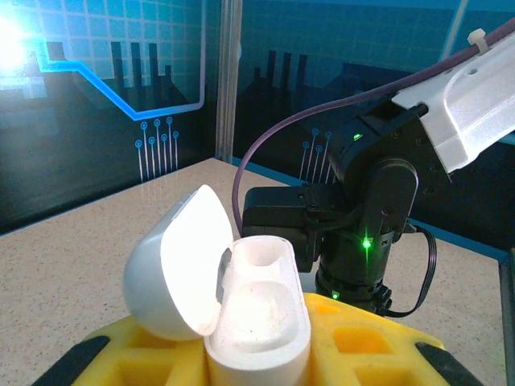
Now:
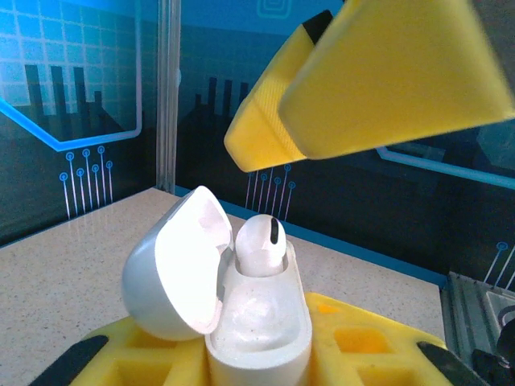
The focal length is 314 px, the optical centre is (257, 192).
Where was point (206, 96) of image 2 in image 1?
[265, 69]
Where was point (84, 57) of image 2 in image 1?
[157, 34]
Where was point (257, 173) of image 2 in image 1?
[312, 144]
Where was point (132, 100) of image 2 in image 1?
[196, 74]
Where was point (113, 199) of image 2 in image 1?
[178, 167]
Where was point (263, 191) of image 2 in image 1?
[318, 163]
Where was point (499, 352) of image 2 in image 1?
out of view
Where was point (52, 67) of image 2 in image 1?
[132, 44]
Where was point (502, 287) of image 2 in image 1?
out of view
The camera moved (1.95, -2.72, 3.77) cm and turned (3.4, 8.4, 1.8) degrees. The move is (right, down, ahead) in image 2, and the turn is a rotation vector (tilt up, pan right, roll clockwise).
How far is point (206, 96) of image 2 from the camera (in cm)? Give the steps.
In image 1: (265, 69)
Lens distortion: small
Without the rotation = (265, 69) rotated by (-3.4, -8.4, -1.8) degrees = (216, 90)
Parallax in x = 216 - 206 = 10 px
Pixels from centre = 216 - 257 = -41 px
Depth = (focal length · move right - pixels from centre · move ahead) / parallax = (314 · 1.95 - (-41) · 3.77) / 10 = (612.3 - (-154.57)) / 10 = 766.87 / 10 = 76.7 cm
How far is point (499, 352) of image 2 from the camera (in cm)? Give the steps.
In image 1: out of view, so can't triangulate
Depth by eye ≈ 33.6 cm
